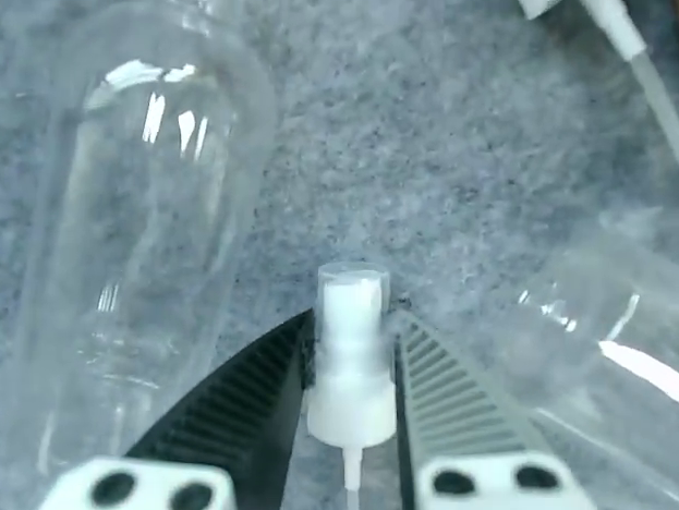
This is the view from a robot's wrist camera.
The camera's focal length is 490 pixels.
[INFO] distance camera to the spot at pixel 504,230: 0.121 meters
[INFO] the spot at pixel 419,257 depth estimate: 0.124 meters
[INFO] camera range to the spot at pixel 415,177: 0.119 meters
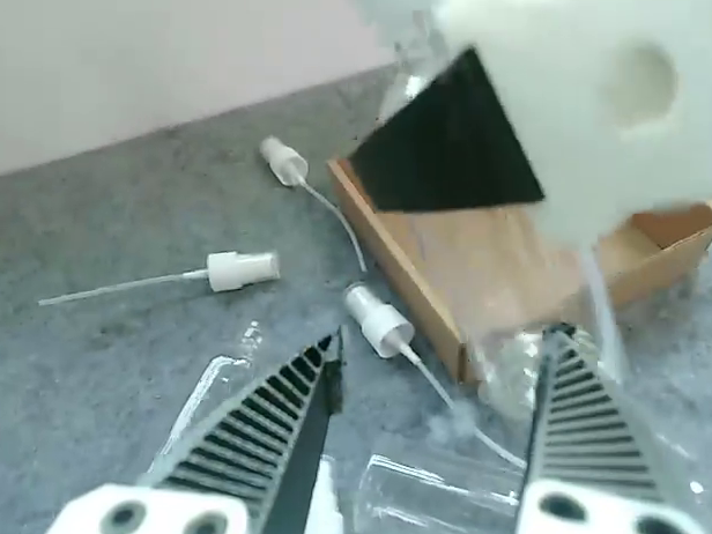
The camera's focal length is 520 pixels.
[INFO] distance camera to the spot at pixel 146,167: 0.422 meters
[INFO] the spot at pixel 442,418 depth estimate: 0.252 meters
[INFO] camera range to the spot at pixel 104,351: 0.306 meters
